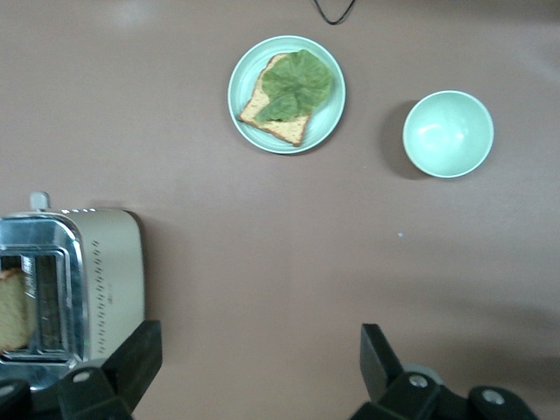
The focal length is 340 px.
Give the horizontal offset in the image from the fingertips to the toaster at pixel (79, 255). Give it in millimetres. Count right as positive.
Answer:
-269
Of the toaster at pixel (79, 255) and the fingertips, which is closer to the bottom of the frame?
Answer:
the fingertips
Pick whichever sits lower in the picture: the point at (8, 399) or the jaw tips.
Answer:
the point at (8, 399)
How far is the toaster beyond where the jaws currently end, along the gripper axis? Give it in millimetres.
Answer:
295
